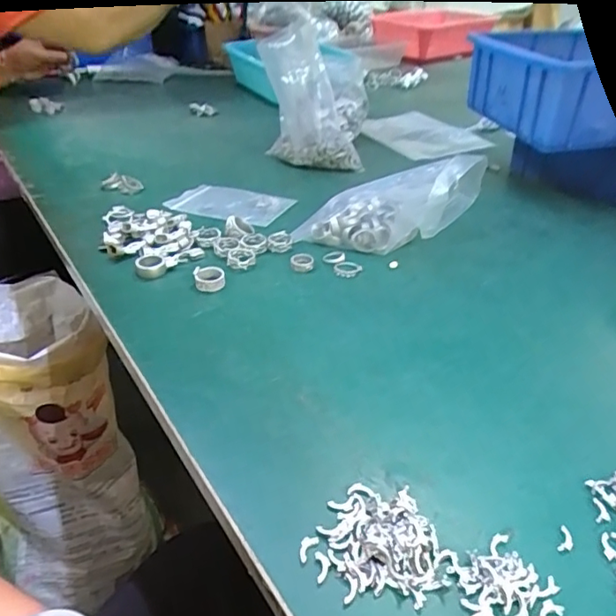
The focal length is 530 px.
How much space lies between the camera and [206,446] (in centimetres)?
30.0

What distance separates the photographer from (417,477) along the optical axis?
0.288 meters

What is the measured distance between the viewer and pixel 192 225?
20.75 inches

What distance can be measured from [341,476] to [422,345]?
13.2 cm

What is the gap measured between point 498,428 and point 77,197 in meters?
0.503

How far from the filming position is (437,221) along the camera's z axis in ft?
1.581

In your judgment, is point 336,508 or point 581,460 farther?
point 581,460

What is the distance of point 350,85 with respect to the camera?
0.775 metres

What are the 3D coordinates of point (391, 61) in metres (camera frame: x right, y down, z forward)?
(0.194, -0.574, 1.241)

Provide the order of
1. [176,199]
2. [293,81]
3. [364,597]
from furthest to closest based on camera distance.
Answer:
[293,81] → [176,199] → [364,597]

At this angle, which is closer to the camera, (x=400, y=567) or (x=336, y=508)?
(x=400, y=567)

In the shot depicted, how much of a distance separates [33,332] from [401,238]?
0.597m

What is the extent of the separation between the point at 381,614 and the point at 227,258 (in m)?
0.323

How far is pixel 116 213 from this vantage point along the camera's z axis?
545 millimetres

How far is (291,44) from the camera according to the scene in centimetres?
64.4

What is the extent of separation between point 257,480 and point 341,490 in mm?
45

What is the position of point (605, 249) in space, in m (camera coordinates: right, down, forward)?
(0.287, -0.057, 0.515)

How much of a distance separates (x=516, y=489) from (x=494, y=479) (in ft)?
0.038

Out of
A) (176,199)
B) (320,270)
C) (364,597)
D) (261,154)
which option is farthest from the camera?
(261,154)

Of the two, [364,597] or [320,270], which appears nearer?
[364,597]

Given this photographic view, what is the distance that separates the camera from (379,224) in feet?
1.670

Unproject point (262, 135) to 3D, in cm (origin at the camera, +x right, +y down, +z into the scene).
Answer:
(-6.5, -24.7, 76.5)

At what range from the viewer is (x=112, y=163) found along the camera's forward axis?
0.654 meters
